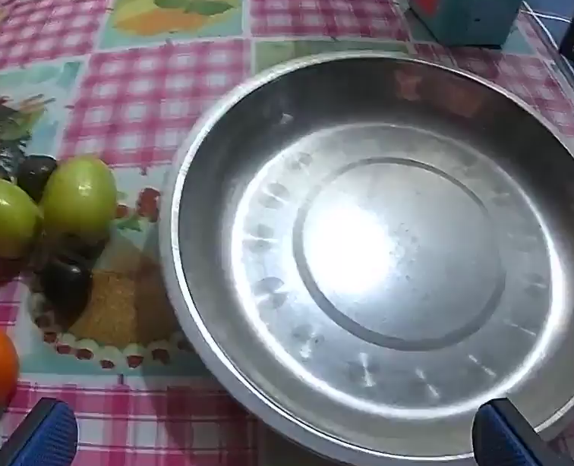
Determine whether the empty steel basin at <392, 262> is located at a distance greater than 50 centimeters from the camera. Answer yes or no. no
Hey, which is nearer the camera, pixel <302, 244> or pixel <416, 360>? pixel <416, 360>
Judge whether pixel <88, 230> lies more than 47 centimeters away from the camera. Answer yes or no. no
How far away from the viewer does pixel <351, 347> sit (centimeters)? A rough figure will do. 20 centimeters
Based on this photo, what's the distance between the empty steel basin at <392, 262> and pixel <88, 230> (centimeters)? A rough figure will do. 15 centimeters
Tell me how far into the scene pixel <561, 309> sits, measured from the camera. [centimeters] A rough figure will do. 21 centimeters
